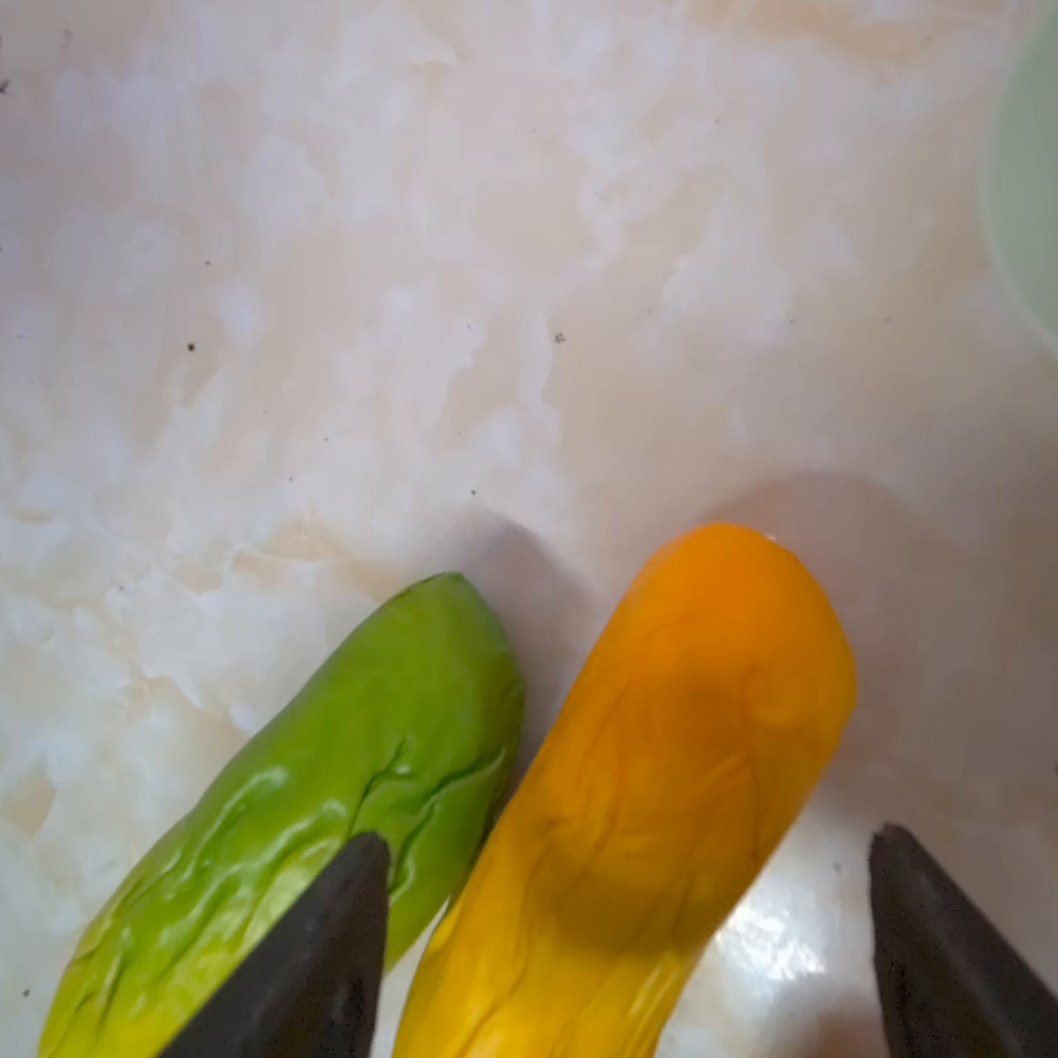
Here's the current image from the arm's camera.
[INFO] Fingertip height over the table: 5.4 cm.
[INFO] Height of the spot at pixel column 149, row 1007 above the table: 4.6 cm.
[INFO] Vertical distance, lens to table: 14.7 cm.
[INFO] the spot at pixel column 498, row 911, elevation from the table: 3.6 cm.
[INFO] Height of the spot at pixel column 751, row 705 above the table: 3.7 cm.
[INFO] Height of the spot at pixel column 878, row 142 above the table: 0.0 cm.
